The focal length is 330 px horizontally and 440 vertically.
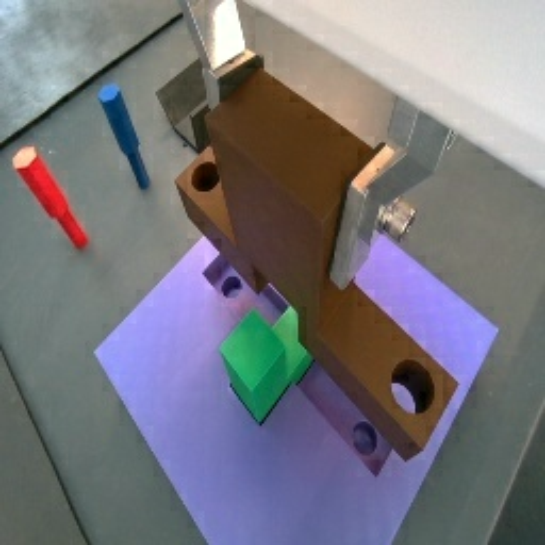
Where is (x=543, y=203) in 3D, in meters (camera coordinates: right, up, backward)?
(0.310, 0.060, -0.368)

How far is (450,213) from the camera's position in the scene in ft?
1.22

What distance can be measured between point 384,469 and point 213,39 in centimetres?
21.8

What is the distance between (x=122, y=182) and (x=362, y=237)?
38.5 cm

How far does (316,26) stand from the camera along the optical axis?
0.07 meters

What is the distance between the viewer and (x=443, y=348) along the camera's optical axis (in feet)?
0.84

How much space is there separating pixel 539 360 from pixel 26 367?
0.49 meters

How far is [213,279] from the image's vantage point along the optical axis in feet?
1.03

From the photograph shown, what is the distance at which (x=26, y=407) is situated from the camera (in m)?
0.31

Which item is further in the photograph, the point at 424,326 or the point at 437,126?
the point at 424,326

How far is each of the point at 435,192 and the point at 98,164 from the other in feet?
1.40

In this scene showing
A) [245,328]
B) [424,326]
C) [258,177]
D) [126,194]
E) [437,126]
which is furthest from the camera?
[126,194]

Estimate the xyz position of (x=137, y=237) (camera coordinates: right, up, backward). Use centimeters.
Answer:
(-15.1, 3.3, -39.0)

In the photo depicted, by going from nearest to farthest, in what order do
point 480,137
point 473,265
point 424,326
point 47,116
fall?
point 480,137, point 424,326, point 473,265, point 47,116

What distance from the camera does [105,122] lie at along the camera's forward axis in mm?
480

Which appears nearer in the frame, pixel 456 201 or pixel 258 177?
pixel 258 177

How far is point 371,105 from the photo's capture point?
1.489 feet

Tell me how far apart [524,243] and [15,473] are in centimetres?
50.3

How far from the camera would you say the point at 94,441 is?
0.30 meters

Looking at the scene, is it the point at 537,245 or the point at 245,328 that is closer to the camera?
the point at 245,328

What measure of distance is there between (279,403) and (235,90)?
0.17 m

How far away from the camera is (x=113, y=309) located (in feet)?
1.16

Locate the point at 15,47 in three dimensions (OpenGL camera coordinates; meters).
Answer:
(-0.355, 0.242, -0.470)
